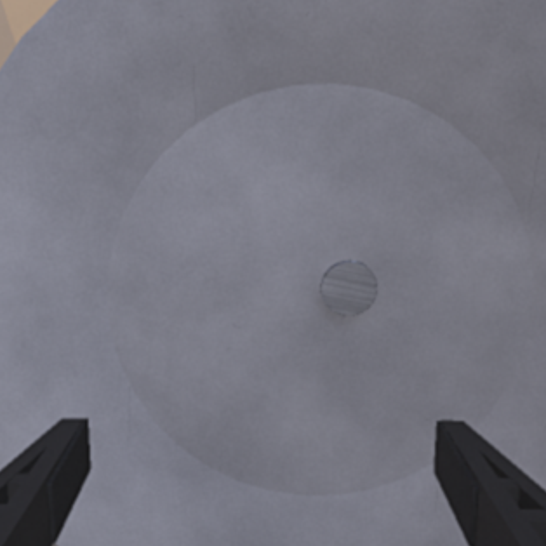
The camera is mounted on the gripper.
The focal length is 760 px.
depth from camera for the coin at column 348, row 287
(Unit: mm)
246 millimetres

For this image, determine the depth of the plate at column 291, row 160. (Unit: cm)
23.9 centimetres

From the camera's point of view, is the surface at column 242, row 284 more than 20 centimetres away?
yes

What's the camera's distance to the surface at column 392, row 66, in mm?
231 millimetres

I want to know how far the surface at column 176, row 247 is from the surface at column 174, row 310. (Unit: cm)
2.1 centimetres

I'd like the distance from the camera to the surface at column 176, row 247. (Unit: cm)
24.5 centimetres

